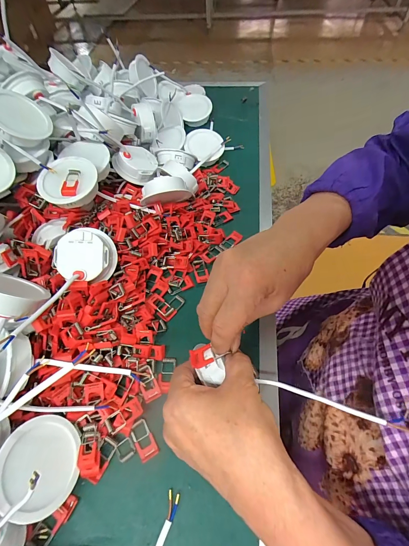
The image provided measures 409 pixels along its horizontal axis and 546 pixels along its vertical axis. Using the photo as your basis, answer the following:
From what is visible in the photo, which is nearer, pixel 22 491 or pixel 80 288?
pixel 22 491

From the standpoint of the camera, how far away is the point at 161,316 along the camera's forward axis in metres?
0.34

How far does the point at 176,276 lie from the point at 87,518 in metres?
0.26

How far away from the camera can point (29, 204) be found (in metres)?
0.34

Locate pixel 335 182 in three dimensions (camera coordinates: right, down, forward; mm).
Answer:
(128, -89, 269)

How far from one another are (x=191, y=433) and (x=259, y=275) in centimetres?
11.4

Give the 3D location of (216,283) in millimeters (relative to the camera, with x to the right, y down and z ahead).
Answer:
(10, 8, 213)

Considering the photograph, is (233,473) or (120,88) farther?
(120,88)

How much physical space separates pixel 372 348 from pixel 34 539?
344mm

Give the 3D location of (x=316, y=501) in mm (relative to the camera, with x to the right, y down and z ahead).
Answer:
(63, 129, 155)

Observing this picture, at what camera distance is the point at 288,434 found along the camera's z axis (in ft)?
1.09

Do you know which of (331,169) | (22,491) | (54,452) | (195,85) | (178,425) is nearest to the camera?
(178,425)

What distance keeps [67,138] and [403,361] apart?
0.49m

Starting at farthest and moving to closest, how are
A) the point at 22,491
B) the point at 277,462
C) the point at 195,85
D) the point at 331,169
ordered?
the point at 195,85
the point at 331,169
the point at 22,491
the point at 277,462

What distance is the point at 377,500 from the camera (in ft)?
0.77

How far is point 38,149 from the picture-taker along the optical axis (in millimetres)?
352

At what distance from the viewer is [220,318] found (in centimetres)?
19.9

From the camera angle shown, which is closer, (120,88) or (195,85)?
(120,88)

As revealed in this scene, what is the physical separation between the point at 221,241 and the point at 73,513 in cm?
33.5

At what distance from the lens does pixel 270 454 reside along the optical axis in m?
0.16

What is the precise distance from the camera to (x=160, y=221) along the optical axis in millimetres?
389

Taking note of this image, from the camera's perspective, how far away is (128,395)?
0.943 ft

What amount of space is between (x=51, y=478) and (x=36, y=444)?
3.2 cm
